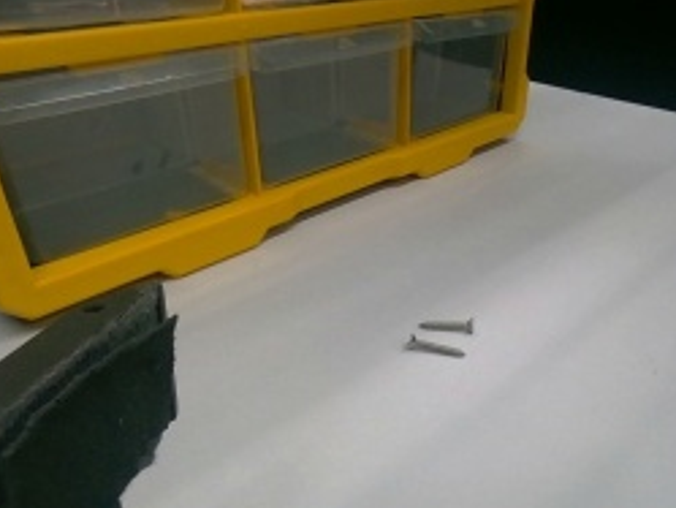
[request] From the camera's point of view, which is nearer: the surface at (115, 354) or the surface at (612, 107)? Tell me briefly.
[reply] The surface at (115, 354), by the look of it.
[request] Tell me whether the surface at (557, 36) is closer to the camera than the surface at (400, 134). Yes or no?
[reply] No.
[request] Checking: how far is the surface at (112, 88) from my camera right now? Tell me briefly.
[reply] The surface at (112, 88) sits about 257 mm away.
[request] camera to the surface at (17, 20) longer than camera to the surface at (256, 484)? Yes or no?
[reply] Yes.
